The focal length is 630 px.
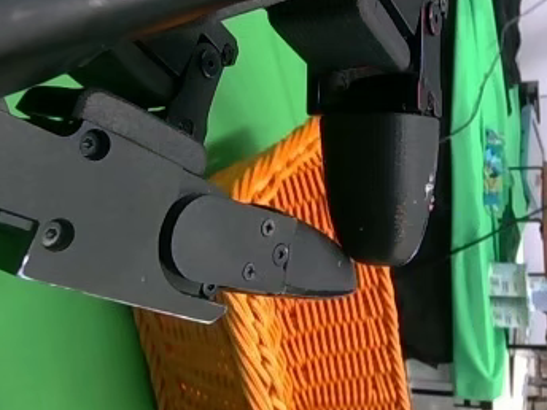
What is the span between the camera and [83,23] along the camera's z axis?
0.063 m

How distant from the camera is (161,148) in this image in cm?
9.3

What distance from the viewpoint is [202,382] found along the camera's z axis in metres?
0.310

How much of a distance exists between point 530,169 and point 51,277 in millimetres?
1255

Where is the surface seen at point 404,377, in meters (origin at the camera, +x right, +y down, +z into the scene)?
(0.100, 0.130, 0.480)

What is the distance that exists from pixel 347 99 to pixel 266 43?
0.342m

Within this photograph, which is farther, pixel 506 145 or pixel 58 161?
pixel 506 145

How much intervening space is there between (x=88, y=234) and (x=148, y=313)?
0.238 meters

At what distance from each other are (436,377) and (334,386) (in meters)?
0.586

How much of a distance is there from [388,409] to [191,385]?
0.680 ft

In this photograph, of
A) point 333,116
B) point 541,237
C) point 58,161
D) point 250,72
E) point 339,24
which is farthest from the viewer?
point 541,237

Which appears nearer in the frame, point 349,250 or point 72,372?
point 349,250

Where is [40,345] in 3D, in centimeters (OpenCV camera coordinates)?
(-9.5, 5.7, 27.7)

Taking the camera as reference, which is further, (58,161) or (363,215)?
(363,215)

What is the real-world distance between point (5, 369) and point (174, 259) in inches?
7.52

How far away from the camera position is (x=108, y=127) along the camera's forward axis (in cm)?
8.5

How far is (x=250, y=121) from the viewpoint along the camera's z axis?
43.5 centimetres

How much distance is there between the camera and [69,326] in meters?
0.292

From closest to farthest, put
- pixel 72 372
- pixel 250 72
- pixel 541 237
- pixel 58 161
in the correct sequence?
pixel 58 161 < pixel 72 372 < pixel 250 72 < pixel 541 237

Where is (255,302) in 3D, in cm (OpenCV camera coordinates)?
(-0.7, 3.9, 25.9)

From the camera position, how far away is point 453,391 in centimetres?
99.0

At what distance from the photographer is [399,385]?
18.50 inches

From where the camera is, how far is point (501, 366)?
3.254 feet
